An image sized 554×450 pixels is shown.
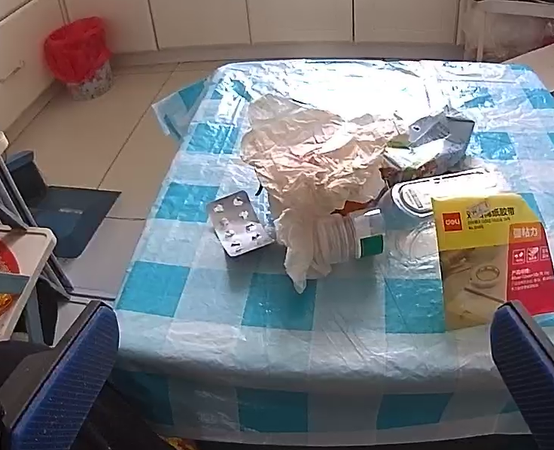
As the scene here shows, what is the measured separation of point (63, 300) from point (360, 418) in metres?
0.552

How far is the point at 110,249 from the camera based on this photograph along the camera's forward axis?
1.040 meters

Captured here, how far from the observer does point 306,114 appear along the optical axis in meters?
0.460

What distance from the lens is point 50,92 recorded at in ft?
5.141

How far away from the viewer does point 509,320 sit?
0.099 metres

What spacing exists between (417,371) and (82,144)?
1.321 meters

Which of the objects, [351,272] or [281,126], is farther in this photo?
[281,126]

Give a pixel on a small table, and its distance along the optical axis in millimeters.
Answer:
(230, 326), 361 millimeters

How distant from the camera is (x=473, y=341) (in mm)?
325

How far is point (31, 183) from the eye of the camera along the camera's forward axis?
3.257ft

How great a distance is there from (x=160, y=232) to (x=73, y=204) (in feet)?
2.714

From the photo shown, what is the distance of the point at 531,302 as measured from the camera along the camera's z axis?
32.3 cm

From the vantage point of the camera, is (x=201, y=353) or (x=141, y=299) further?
(x=141, y=299)

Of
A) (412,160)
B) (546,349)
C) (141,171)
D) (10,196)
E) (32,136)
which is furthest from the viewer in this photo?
(32,136)

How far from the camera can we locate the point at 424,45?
4.909 ft

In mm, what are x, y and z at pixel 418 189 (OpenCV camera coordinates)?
(118, -29, 374)

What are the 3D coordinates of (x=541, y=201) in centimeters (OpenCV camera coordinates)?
(27.3, -1.9, 42.5)

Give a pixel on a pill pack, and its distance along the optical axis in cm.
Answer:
(239,225), 44.6 cm

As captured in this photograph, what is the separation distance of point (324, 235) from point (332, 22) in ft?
4.384
